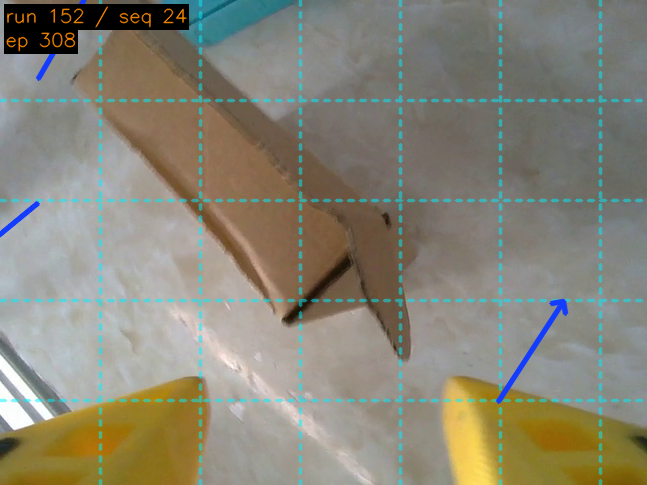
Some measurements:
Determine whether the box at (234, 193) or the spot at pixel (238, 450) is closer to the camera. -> box at (234, 193)
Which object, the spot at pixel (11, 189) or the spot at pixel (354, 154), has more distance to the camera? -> spot at pixel (11, 189)
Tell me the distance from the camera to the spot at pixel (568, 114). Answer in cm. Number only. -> 26
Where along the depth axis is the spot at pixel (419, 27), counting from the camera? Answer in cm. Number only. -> 29
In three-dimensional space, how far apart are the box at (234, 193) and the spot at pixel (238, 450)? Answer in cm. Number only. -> 23
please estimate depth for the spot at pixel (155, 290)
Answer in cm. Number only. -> 33
